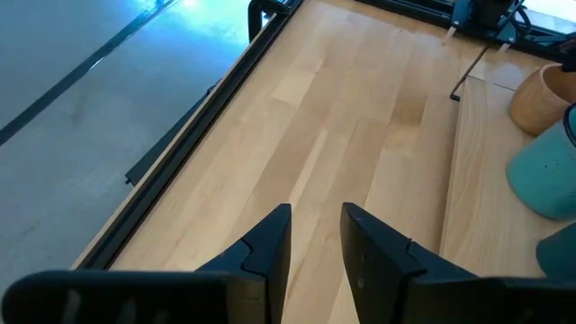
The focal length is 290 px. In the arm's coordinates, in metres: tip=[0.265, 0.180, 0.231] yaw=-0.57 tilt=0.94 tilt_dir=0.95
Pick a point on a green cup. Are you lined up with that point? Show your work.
Green cup: at (541, 172)
Spot straight below the gripper: (286, 307)
Offset right in the image ≈ 0.272 m
Offset up in the image ≈ 0.121 m
Image right, in the arm's axes = (cos(yaw), sin(yaw)) = (cos(-0.57), sin(-0.57)) = (0.842, -0.540)
Image up, in the arm's axes = (-sin(yaw), cos(yaw)) = (0.540, 0.842)
Move = offset right × image right + offset up × image up = 0.272 × (0.842, -0.540) + 0.121 × (0.540, 0.842) = (0.294, -0.045) m
Goal = tip + move = (0.265, 0.180) + (0.294, -0.045) = (0.559, 0.135) m
Distance to move = √(0.294² + (-0.045)²) = 0.297 m
Lined up (within 0.02 m)? 0.297 ≥ 0.02, so no
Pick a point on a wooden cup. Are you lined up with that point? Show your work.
Wooden cup: at (544, 94)
Spot straight below the gripper: (286, 307)
Offset right in the image ≈ 0.325 m
Offset up in the image ≈ 0.234 m
Image right, in the arm's axes = (cos(yaw), sin(yaw)) = (cos(-0.57), sin(-0.57)) = (0.842, -0.540)
Image up, in the arm's axes = (-sin(yaw), cos(yaw)) = (0.540, 0.842)
Move = offset right × image right + offset up × image up = 0.325 × (0.842, -0.540) + 0.234 × (0.540, 0.842) = (0.400, 0.022) m
Goal = tip + move = (0.265, 0.180) + (0.400, 0.022) = (0.665, 0.202) m
Distance to move = √(0.400² + 0.022²) = 0.401 m
Lined up (within 0.02 m)? 0.401 ≥ 0.02, so no
